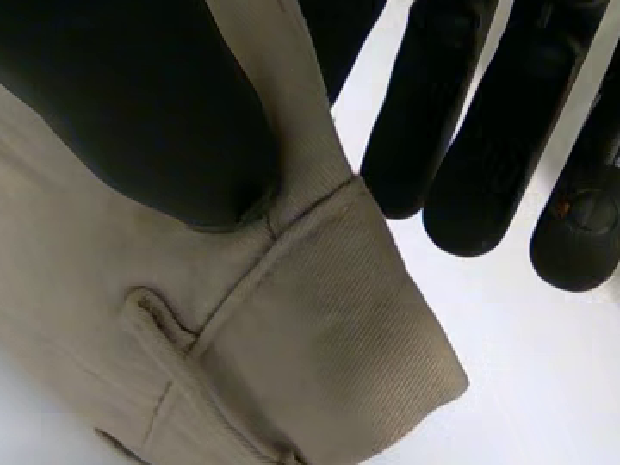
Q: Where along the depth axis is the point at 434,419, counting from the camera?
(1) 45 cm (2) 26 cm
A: 1
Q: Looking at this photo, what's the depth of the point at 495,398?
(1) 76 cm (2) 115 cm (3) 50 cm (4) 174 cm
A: 3
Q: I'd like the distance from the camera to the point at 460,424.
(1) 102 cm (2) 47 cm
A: 2
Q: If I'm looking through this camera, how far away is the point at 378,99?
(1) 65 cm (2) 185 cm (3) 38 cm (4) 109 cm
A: 1
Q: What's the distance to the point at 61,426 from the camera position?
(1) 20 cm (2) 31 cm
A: 2
